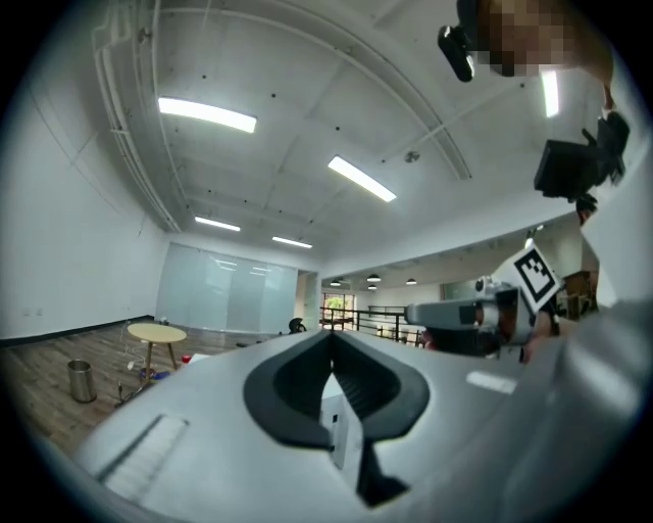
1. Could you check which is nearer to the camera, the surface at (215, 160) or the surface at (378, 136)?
That's the surface at (378, 136).
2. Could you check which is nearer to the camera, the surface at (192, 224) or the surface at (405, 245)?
That's the surface at (405, 245).
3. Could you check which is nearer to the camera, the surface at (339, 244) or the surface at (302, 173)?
That's the surface at (302, 173).
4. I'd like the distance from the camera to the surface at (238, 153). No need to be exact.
It's roughly 2.3 metres from the lens.
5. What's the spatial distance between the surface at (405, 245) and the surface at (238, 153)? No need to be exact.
They're about 3.8 metres apart.
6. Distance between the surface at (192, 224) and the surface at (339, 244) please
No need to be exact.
Roughly 4.8 metres.
